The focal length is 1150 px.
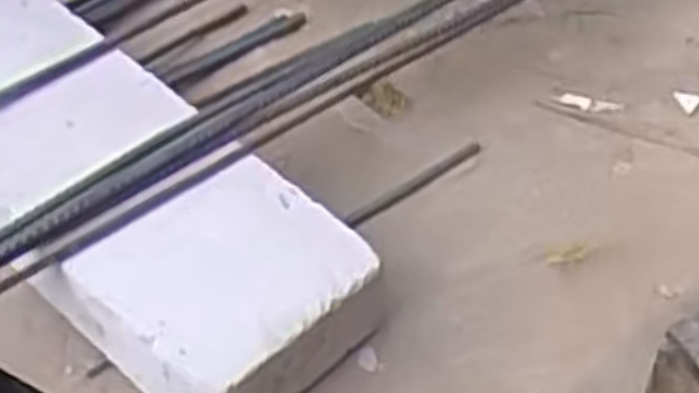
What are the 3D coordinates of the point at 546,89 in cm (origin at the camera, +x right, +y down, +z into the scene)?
(23.6, -12.8, 136.2)

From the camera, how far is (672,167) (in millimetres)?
1253

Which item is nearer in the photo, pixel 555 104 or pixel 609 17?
pixel 555 104

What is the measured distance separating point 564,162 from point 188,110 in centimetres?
41.2

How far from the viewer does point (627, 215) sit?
1.194m

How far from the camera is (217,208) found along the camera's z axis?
3.580 feet

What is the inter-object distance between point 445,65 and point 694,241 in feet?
1.325

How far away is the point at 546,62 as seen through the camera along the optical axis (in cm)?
141.7

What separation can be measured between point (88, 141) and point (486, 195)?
15.99 inches

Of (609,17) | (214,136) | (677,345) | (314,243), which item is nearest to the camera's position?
(677,345)

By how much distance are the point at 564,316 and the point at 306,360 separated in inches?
10.04

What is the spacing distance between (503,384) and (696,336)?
19.4 cm

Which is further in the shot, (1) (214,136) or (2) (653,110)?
(2) (653,110)

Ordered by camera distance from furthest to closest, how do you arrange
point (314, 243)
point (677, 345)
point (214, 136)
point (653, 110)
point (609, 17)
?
point (609, 17), point (653, 110), point (214, 136), point (314, 243), point (677, 345)

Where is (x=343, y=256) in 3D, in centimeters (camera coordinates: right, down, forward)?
(-0.4, 5.4, 103.4)

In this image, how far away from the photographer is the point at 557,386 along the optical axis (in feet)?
3.398

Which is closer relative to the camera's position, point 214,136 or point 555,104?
point 214,136

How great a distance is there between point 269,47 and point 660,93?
0.486 metres

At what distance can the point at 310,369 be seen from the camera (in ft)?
3.428

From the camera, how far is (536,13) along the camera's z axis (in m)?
1.480

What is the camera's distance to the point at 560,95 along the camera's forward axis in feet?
4.397

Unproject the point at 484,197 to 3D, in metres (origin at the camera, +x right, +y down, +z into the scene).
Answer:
(0.141, 0.001, 1.189)

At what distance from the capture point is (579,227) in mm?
1169
